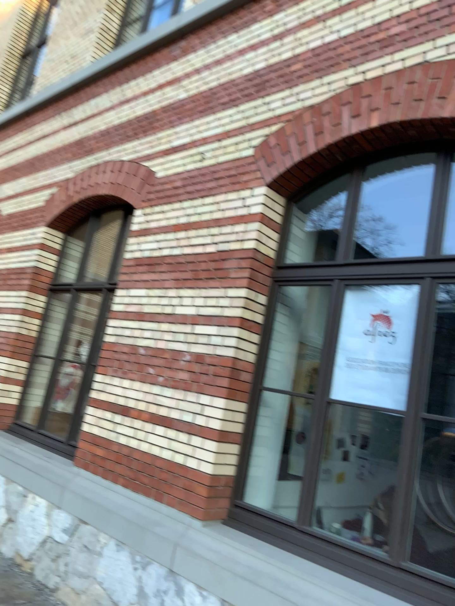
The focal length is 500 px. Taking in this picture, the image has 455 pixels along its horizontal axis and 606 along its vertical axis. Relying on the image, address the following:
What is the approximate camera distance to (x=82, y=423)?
4.19 m

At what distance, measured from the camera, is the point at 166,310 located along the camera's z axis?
3887 mm

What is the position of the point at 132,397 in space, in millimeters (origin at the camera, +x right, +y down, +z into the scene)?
(-720, 776, 3854)

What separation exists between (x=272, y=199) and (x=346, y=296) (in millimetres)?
955

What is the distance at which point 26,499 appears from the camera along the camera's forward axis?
4.24 metres

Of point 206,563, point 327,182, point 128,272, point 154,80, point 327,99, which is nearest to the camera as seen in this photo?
point 206,563

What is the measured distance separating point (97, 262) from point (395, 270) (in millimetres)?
2947

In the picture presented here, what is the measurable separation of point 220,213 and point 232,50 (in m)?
1.54

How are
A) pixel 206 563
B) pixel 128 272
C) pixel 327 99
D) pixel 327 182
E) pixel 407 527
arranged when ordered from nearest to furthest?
1. pixel 407 527
2. pixel 206 563
3. pixel 327 99
4. pixel 327 182
5. pixel 128 272

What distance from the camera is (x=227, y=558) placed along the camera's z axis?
285 cm

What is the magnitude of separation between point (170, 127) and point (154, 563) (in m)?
3.49

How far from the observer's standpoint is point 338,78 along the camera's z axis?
340cm

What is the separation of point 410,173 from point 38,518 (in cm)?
401

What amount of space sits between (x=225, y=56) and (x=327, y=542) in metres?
3.79

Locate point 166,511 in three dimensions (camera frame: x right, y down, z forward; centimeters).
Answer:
(-41, 143, 335)

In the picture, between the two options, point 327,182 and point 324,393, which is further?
point 327,182

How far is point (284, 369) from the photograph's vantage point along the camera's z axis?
425 centimetres

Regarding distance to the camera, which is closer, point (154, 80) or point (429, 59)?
point (429, 59)

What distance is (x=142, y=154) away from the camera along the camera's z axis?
4.70 metres

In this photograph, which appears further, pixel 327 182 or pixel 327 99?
pixel 327 182

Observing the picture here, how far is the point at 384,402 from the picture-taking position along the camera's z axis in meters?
2.89

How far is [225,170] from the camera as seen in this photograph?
3914mm

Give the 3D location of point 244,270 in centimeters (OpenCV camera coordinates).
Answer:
(12, -19, 357)
